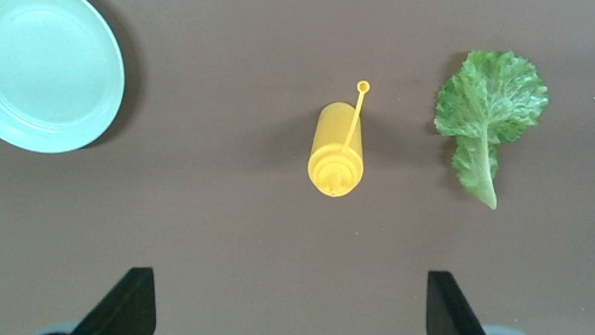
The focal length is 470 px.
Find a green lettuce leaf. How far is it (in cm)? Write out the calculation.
Pixel: (497, 97)
Endpoints: (457, 170), (514, 55)
Apparent size = √((514 − 457)² + (170 − 55)²) = 128 px
True size ≈ 14.0 cm
Distance = focal length × true size / apparent size = 470 × 14.0 / 128 = 51.4 cm
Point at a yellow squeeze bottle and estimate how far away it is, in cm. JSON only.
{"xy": [335, 167], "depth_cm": 38.8}
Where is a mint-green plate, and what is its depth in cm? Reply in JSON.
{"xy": [32, 57], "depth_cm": 52.3}
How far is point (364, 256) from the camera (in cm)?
58.6
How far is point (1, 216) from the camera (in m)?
0.591
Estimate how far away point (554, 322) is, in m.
0.603
